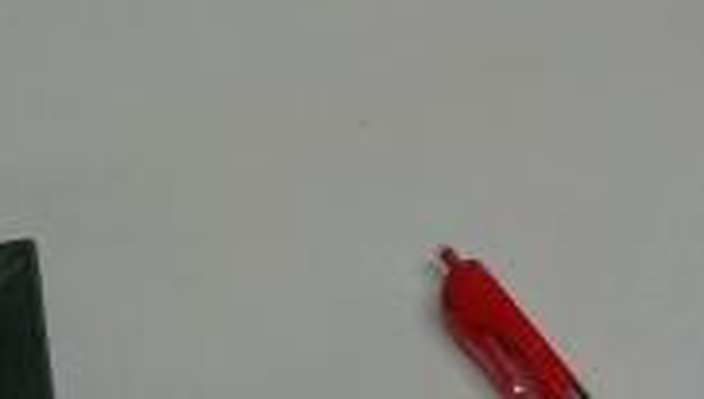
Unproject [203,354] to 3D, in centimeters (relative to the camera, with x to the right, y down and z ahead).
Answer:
(-3.5, 3.7, 20.0)

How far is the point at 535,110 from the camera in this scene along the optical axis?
283mm

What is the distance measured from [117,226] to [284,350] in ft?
0.22

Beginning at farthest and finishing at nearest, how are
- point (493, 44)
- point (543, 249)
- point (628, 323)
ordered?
point (493, 44) > point (543, 249) > point (628, 323)

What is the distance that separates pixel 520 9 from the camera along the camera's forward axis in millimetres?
342

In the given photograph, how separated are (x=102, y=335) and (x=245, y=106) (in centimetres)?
10.6

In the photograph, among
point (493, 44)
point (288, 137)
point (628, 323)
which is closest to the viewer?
point (628, 323)

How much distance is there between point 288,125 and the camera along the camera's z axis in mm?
277

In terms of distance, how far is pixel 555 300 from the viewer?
21.3cm

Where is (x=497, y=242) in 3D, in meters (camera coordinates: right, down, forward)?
(0.040, 0.012, 0.231)

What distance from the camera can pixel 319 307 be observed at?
0.21 metres

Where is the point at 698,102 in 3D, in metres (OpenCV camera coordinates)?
(0.119, -0.033, 0.287)

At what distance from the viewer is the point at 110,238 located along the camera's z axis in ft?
0.77

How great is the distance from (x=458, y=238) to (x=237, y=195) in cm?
6.6

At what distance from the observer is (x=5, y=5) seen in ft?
1.14

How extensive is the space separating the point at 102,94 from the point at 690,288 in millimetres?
199

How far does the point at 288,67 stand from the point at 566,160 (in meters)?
0.11

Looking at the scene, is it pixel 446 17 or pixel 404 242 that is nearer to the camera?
pixel 404 242

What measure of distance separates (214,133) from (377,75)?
2.54 inches

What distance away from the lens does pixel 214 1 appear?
349mm

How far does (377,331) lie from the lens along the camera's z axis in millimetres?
205

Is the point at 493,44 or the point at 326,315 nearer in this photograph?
the point at 326,315

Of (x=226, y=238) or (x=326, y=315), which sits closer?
(x=326, y=315)
